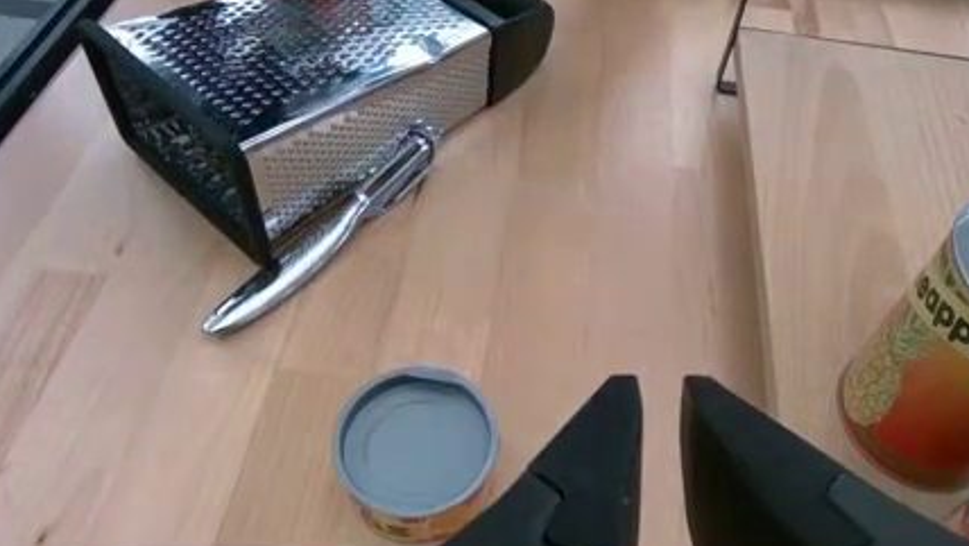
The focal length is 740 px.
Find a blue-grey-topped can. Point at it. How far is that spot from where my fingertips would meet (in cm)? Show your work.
Where the fingertips would meet: at (659, 424), depth ~ 10.9 cm
Blue-grey-topped can: at (417, 436), depth ~ 30.0 cm
Ahead = object depth - fingertip depth = 30.0 - 10.9 = 19.1 cm
Right of the fingertips ~ -7.9 cm
Down from the fingertips ~ 3.7 cm
Total distance = sqrt(ahead**2 + right**2 + down**2) = sqrt(19.1**2 + (-7.9)**2 + 3.7**2) = 21.0 cm
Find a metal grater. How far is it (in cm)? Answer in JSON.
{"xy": [277, 84], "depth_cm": 35.1}
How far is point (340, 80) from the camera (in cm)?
36.3
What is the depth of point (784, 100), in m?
0.425
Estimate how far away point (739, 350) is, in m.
0.375
